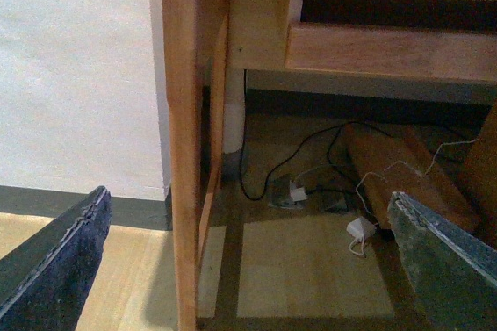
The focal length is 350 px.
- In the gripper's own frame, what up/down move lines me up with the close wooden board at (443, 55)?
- In gripper coordinates, the vertical correction needed to align with the close wooden board at (443, 55) is 42 mm down.
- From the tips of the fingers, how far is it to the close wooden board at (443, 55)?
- About 345 mm from the close wooden board at (443, 55).
